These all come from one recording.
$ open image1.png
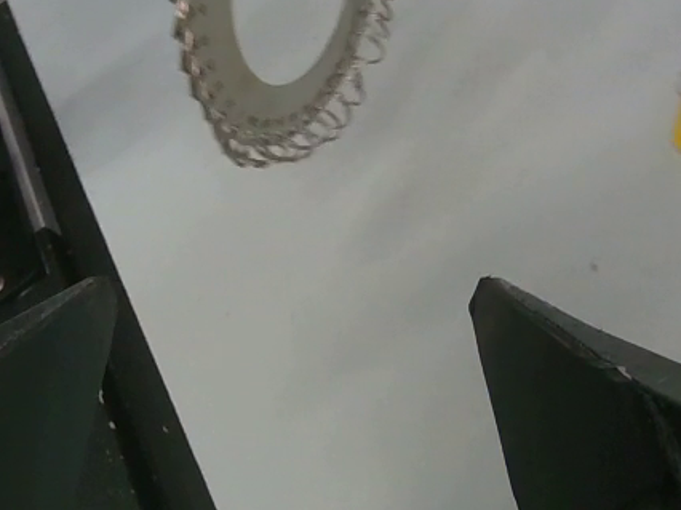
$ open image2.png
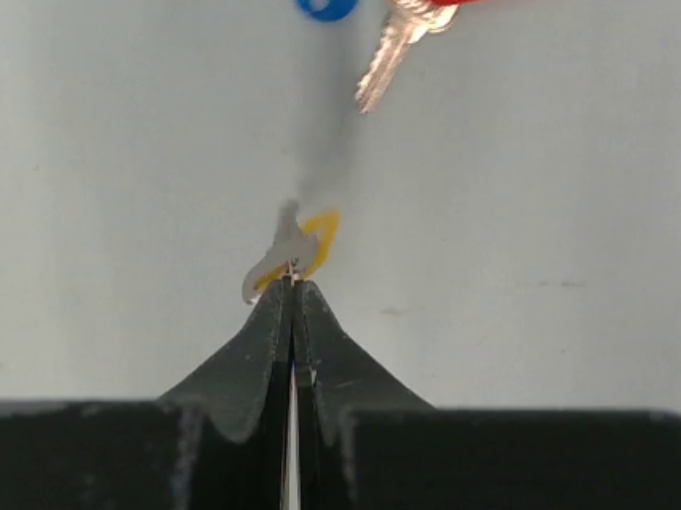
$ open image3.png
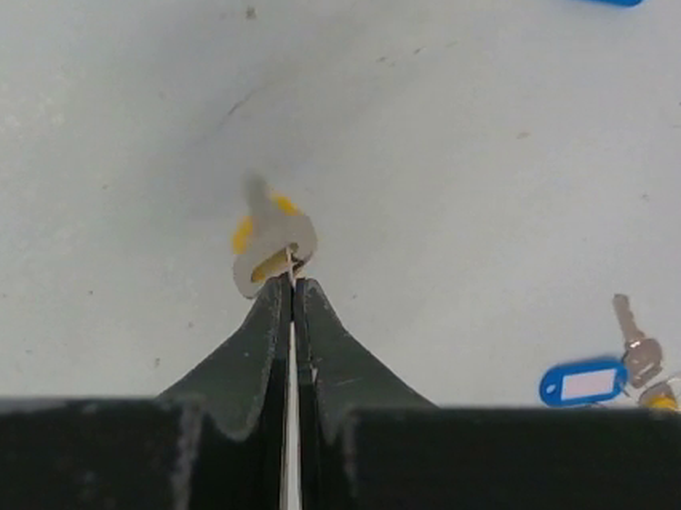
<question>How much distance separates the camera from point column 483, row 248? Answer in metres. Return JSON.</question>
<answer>{"result_m": 0.293}</answer>
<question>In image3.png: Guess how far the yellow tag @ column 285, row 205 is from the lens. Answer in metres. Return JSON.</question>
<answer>{"result_m": 0.258}</answer>
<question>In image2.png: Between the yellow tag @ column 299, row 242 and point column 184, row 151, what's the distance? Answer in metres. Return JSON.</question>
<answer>{"result_m": 0.053}</answer>
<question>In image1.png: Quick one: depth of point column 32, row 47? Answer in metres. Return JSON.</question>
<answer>{"result_m": 0.566}</answer>
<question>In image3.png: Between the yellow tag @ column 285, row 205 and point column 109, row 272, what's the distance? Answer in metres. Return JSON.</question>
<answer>{"result_m": 0.075}</answer>
